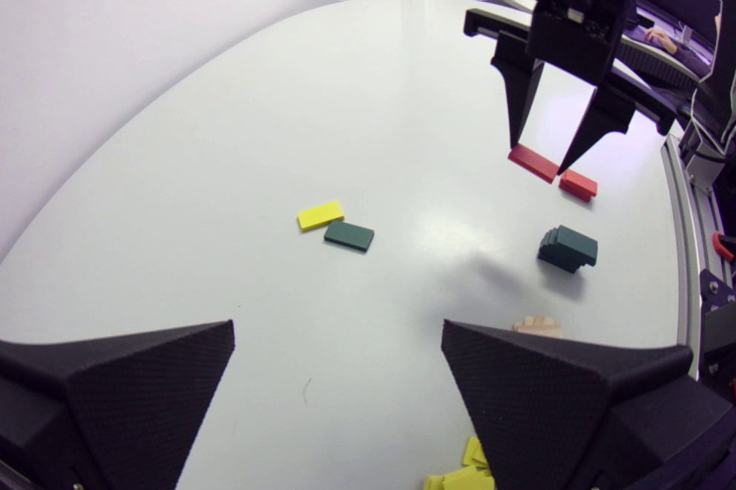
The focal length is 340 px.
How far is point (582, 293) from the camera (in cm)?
24.5
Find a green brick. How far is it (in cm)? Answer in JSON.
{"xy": [345, 234], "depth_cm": 30.7}
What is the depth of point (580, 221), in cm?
28.8
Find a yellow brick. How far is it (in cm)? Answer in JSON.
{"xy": [322, 213], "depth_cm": 32.5}
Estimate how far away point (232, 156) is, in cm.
40.7
